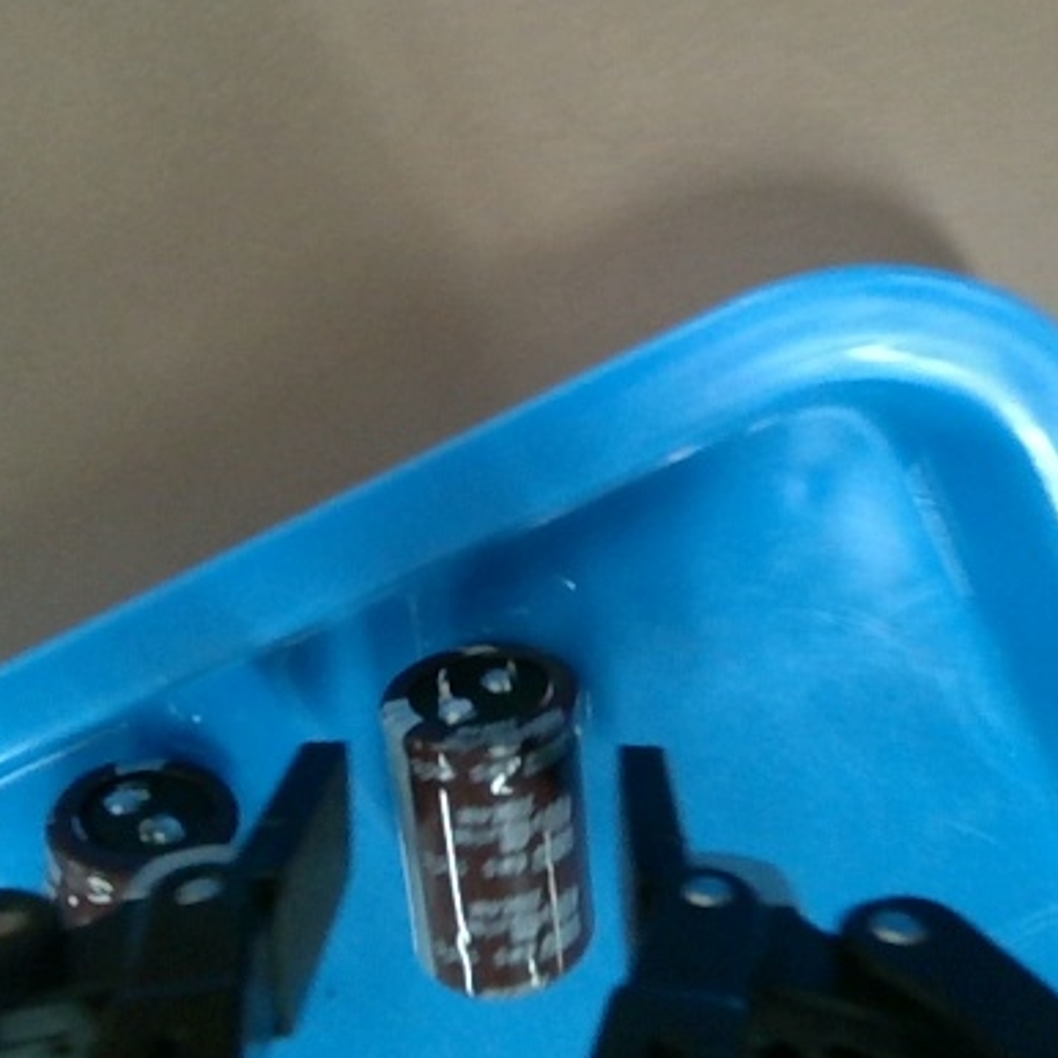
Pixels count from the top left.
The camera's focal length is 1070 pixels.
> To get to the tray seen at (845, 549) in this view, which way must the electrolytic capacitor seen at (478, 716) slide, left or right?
right
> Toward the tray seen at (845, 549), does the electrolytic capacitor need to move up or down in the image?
up
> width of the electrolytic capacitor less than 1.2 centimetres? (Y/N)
N
